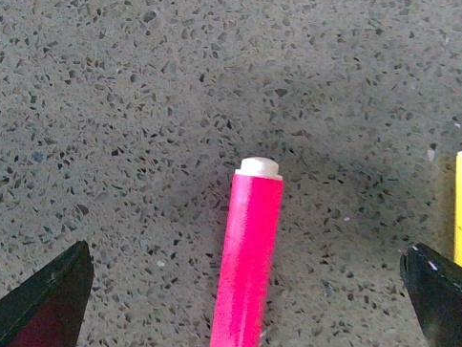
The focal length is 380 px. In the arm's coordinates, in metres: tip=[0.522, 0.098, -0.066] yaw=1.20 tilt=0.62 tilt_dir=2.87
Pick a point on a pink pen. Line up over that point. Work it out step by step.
Pink pen: at (257, 183)
Going straight down, the gripper lands at: (238, 248)
Gap right in the picture ≈ 0.005 m
Gap up in the picture ≈ 0.020 m
Picture right, in the arm's axes = (cos(yaw), sin(yaw)) = (cos(1.20), sin(1.20)) = (0.362, 0.932)
Picture up, in the arm's axes = (-sin(yaw), cos(yaw)) = (-0.932, 0.362)
Move = gap right × picture right + gap up × picture up = 0.005 × (0.362, 0.932) + 0.020 × (-0.932, 0.362) = (-0.017, 0.012) m
Goal = tip + move = (0.522, 0.098) + (-0.017, 0.012) = (0.505, 0.110) m
Length of the move = √((-0.017)² + 0.012²) = 0.021 m
Lined up before the move (within 0.02 m)? 0.021 ≥ 0.02, so no
